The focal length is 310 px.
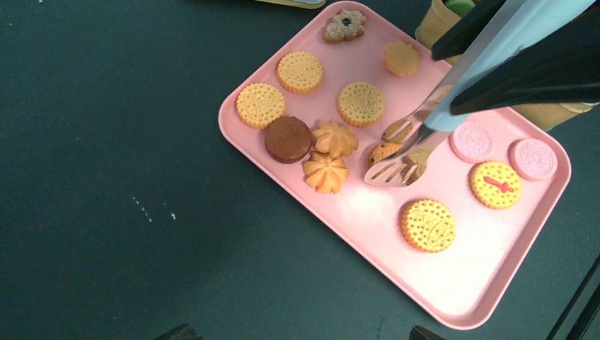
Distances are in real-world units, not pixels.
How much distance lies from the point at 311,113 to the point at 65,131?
241 millimetres

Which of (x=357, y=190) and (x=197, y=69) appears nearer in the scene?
(x=357, y=190)

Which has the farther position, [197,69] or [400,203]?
[197,69]

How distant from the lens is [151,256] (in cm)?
26.7

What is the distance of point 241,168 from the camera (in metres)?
0.294

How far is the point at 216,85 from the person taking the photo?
0.319 meters

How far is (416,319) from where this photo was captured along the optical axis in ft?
0.863

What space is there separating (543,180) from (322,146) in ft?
0.745

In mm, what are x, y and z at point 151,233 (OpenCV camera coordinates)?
(-135, 54, 272)

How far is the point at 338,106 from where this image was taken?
0.308 meters

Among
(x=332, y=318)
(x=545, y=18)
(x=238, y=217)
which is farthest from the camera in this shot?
(x=238, y=217)

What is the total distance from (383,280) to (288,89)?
0.203 meters

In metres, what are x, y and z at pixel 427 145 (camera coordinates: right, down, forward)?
(0.078, -0.017, 0.192)

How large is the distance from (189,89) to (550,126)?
371 millimetres

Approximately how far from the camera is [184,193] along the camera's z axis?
28.4cm

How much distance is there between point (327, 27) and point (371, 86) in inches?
3.36

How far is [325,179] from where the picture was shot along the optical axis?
0.284 m

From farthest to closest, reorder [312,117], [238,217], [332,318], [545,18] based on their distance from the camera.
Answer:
[312,117], [238,217], [332,318], [545,18]

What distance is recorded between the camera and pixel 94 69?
31.8 cm

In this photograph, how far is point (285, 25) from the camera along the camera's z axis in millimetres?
346

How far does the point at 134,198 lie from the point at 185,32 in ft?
0.618

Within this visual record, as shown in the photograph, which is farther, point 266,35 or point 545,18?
point 266,35

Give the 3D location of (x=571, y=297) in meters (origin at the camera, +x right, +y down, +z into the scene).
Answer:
(0.243, 0.113, 0.275)
